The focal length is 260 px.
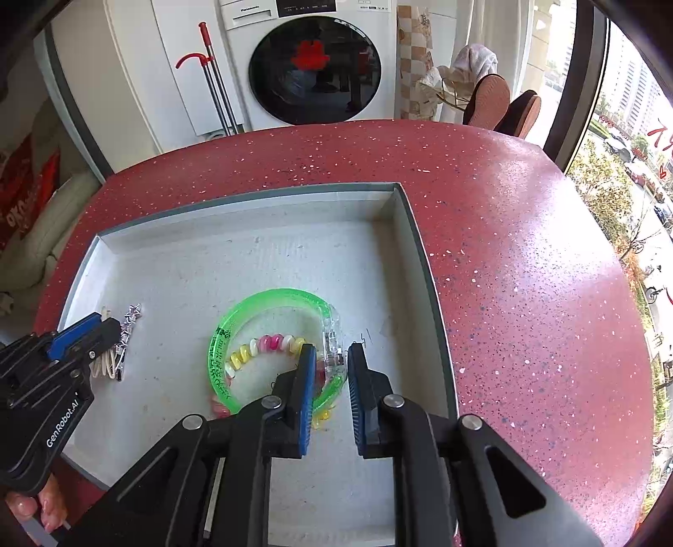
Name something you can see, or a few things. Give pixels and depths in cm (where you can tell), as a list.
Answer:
- shallow grey-rimmed white tray (253, 252): 18.4 cm
- translucent green plastic bangle (269, 300)

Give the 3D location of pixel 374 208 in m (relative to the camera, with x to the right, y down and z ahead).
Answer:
(0.033, -0.057, 0.180)

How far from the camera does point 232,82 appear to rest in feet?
2.344

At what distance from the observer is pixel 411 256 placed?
0.147 metres

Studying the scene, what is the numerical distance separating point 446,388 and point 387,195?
0.429ft

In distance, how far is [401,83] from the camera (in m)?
0.795

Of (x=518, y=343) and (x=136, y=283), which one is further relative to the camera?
(x=136, y=283)

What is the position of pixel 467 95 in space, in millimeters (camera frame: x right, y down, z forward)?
(420, -583, 538)

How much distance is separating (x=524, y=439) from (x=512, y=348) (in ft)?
0.204

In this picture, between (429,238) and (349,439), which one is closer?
(349,439)

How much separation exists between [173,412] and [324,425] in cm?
9.6

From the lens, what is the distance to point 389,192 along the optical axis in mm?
170

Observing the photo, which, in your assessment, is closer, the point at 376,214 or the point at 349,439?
the point at 349,439

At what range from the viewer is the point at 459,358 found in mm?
138

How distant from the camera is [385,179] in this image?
22.3 cm

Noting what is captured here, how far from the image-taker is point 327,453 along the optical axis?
11.5 centimetres

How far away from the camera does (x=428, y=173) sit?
226 mm

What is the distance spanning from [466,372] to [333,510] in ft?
0.359
